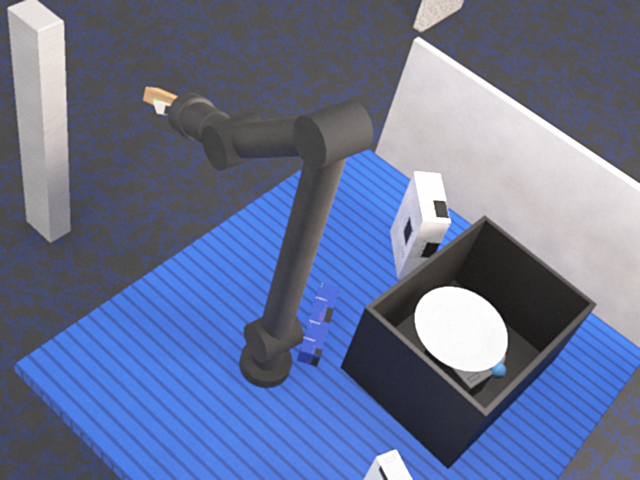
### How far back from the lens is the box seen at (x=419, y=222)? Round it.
6 feet

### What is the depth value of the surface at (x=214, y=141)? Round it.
5 feet

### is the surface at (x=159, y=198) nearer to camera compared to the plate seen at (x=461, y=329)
nope

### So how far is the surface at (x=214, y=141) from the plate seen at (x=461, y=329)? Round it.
2 feet

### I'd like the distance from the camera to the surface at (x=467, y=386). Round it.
6 feet

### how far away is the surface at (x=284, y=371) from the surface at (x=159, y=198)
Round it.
5 feet

